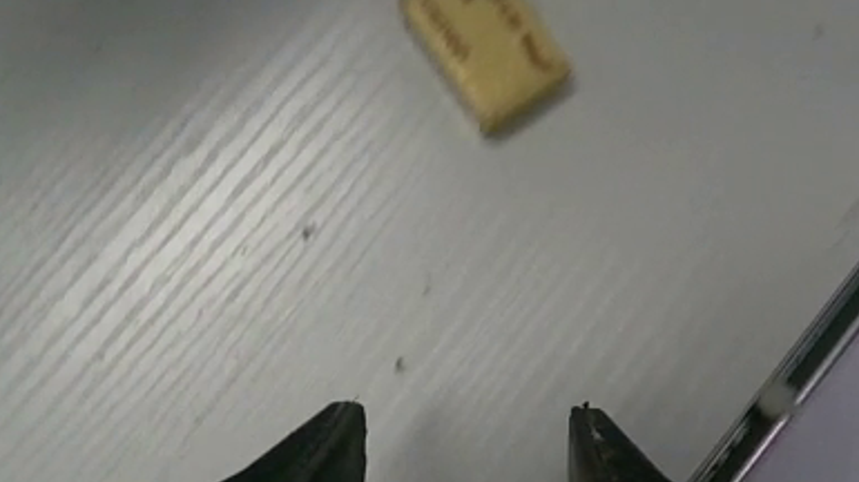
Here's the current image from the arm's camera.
- the tan eraser range from camera: 18.0 cm.
- the tan eraser left-right offset: Right 0.3 cm.
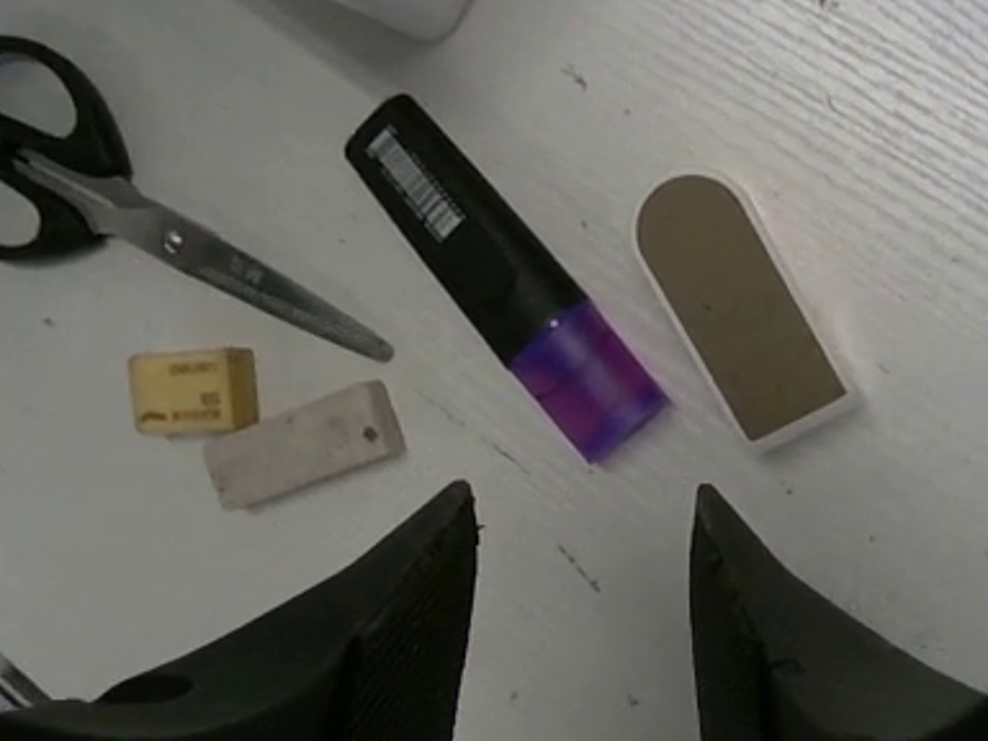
- the erasers range from camera: 27.1 cm.
- the purple marker left-right offset: Left 2.3 cm.
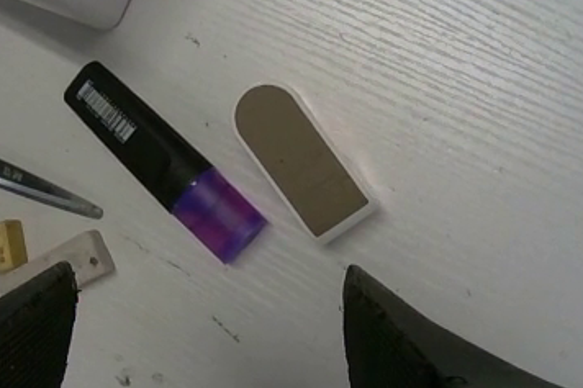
- the purple marker at (169, 162) range from camera: 26.8 cm.
- the purple marker at (169, 162) left-right offset: Left 2.2 cm.
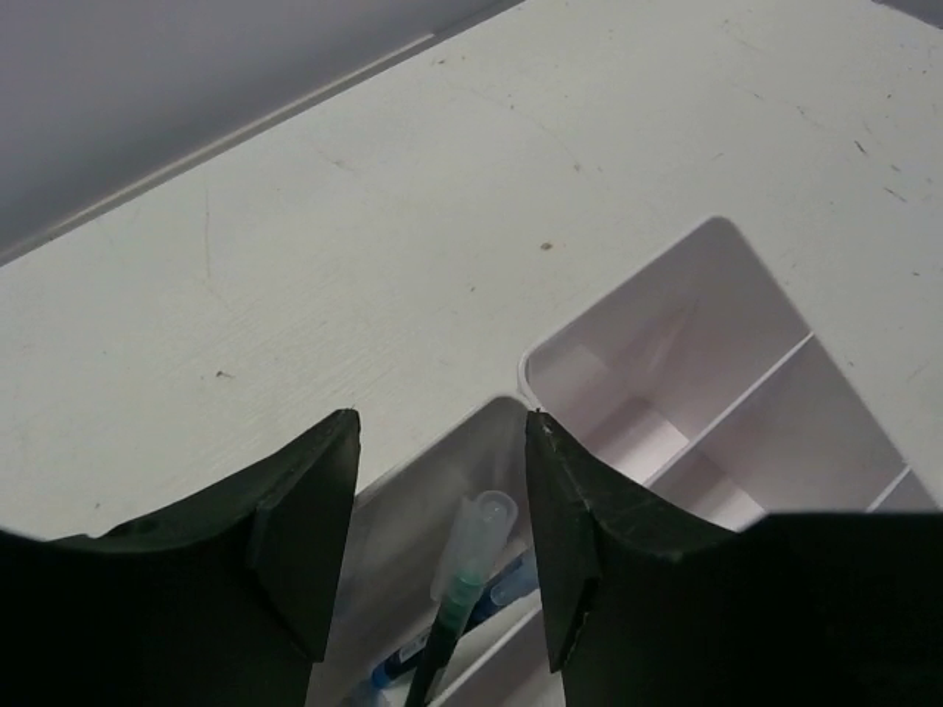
- the bins at (649, 368) range from camera: 27.0 cm.
- the bins at (649, 368) left-right offset: Right 9.3 cm.
